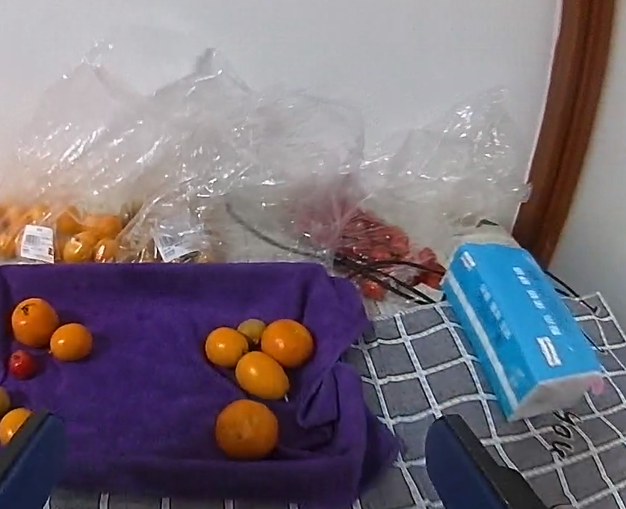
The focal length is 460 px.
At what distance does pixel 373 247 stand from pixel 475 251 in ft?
0.360

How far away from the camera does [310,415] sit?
1.019ft

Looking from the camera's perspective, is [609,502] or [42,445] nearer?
[42,445]

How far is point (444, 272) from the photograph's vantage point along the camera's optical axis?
0.476m

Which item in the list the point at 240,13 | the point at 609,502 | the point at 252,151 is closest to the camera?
the point at 609,502

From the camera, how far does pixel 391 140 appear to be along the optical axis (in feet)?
1.804

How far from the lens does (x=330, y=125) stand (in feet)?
1.246

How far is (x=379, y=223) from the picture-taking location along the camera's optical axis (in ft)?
1.649

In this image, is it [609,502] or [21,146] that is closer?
[609,502]

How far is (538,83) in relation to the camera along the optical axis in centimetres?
54.1

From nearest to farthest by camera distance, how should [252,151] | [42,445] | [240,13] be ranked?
[42,445]
[252,151]
[240,13]

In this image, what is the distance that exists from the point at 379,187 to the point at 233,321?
9.03 inches

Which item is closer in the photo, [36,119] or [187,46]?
[36,119]

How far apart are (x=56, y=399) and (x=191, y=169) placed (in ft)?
0.787

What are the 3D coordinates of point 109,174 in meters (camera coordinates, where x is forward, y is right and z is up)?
(0.447, -0.211, 0.088)

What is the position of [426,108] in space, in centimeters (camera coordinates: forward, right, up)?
(54.0, 14.3, 18.1)

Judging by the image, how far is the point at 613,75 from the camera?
46.1 centimetres

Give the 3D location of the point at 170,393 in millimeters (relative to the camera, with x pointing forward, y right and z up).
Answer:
(328, -107, -106)

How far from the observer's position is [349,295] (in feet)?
1.305

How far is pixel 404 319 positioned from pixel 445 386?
0.270 ft

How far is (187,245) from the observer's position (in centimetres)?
44.2

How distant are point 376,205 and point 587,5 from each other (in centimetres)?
39.3

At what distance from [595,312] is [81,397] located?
0.544 metres
